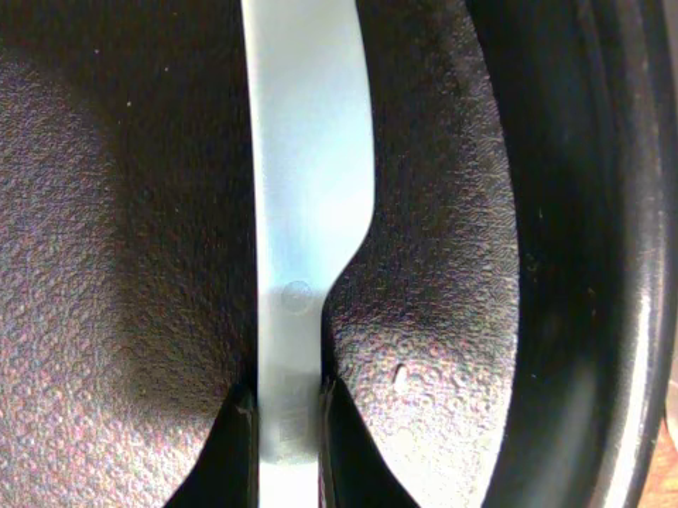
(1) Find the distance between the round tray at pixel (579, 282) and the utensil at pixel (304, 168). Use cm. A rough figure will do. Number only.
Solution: 6
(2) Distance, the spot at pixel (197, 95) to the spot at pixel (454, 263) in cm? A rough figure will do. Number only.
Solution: 6
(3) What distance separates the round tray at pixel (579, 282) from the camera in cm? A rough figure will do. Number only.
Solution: 9
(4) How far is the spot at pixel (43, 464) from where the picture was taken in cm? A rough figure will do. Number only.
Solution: 10
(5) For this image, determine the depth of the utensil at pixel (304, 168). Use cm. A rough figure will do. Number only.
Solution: 8
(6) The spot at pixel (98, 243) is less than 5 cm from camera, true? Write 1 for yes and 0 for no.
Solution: 0
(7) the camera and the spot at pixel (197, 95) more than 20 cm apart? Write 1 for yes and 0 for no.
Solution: 0
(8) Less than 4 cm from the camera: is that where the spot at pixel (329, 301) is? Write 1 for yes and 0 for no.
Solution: 0
